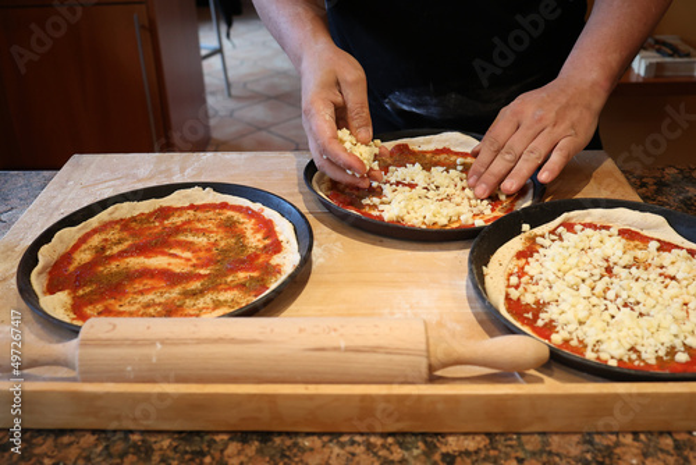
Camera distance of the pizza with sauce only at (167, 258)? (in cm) 90.5 cm
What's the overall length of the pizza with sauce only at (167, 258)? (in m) 0.258 m
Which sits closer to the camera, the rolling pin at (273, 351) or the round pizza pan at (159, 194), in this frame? The rolling pin
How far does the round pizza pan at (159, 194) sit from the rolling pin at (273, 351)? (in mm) 346 mm
